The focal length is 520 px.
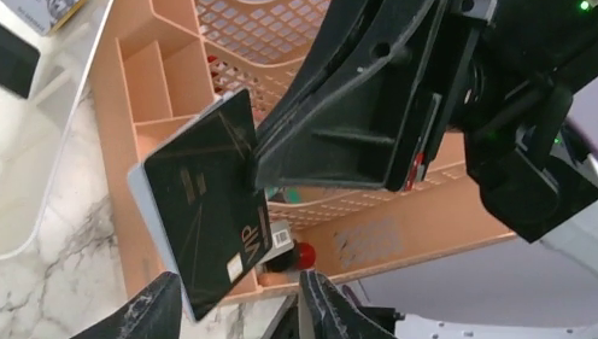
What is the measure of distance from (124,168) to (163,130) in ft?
0.165

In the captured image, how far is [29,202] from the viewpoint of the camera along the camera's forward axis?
0.305m

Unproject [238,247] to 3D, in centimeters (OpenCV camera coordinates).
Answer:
(-2.6, 3.4, 22.0)

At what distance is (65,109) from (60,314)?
0.148 metres

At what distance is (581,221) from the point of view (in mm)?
342

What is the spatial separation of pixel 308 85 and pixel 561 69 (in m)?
0.152

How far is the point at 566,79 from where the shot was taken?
0.298 metres

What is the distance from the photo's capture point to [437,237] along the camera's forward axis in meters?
0.616

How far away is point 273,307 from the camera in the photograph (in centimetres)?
60.6

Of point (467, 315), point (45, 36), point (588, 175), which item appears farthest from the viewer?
point (467, 315)

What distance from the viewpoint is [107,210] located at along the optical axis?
43.9 centimetres

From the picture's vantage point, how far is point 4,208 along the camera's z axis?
32.4 centimetres

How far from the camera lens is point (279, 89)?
0.651 m

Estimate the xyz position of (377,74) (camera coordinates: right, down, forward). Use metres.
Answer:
(0.036, -0.043, 0.246)

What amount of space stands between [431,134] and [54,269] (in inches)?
11.24

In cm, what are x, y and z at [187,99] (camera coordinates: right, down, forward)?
(-10.4, -6.4, 48.7)

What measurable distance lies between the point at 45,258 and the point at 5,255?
0.113m

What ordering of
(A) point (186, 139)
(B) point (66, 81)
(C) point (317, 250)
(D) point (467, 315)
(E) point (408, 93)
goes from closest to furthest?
(A) point (186, 139) → (E) point (408, 93) → (B) point (66, 81) → (C) point (317, 250) → (D) point (467, 315)

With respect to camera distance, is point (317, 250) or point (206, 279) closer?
point (206, 279)

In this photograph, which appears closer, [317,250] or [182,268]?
[182,268]

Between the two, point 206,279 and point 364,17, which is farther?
point 364,17

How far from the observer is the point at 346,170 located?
0.254 meters

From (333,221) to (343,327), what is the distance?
58.9 cm
